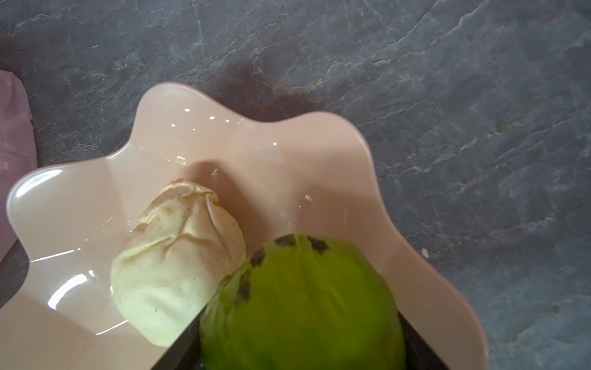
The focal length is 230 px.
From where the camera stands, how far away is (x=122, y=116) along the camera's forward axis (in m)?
0.20

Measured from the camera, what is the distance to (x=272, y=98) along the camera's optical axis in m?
0.19

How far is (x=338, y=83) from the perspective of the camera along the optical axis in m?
0.18

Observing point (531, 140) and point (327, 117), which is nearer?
point (327, 117)

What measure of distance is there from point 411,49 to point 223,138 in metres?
0.15

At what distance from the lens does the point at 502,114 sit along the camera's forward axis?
6.36 inches

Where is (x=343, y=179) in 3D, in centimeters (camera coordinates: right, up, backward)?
(2.4, 0.3, -11.7)

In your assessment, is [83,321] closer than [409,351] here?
No

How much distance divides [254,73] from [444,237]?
18.4cm

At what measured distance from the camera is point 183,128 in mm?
131

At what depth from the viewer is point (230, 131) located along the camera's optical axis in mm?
130

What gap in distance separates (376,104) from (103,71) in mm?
246

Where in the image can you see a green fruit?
(300, 299)

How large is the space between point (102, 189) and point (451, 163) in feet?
0.76

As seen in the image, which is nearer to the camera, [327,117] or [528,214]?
[327,117]

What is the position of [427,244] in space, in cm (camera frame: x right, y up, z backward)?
(8.9, -3.8, -15.7)

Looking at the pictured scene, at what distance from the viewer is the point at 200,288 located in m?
0.11

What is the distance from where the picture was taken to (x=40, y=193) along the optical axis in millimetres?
127
